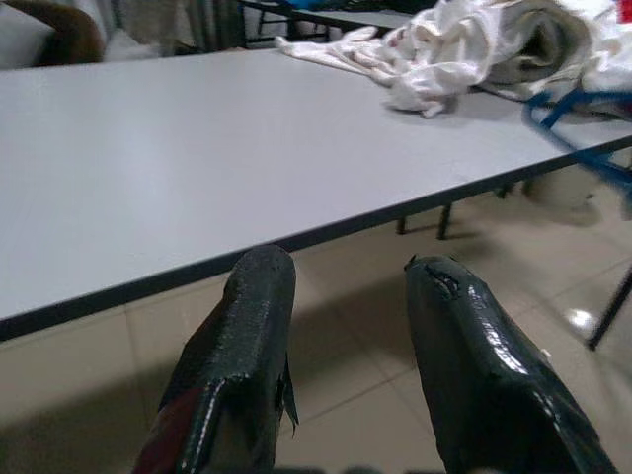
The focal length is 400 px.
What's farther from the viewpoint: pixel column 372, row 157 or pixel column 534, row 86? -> Pixel column 534, row 86, by depth.
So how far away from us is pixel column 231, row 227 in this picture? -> Close to 286 millimetres.
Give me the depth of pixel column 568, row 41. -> That's 504 millimetres.
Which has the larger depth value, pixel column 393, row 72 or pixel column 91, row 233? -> That would be pixel column 393, row 72.
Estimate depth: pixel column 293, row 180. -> That's 339 millimetres.
